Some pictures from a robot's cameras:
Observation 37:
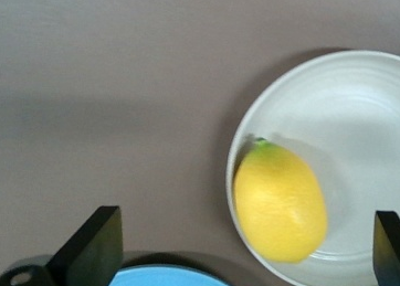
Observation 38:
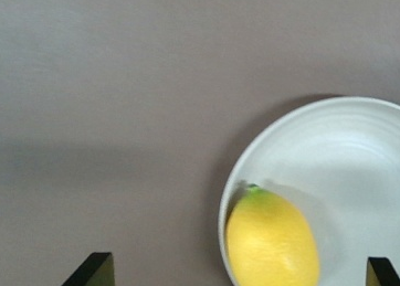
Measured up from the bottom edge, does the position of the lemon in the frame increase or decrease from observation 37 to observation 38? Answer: Decrease.
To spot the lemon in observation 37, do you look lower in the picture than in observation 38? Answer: No.
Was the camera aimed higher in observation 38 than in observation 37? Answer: Yes.
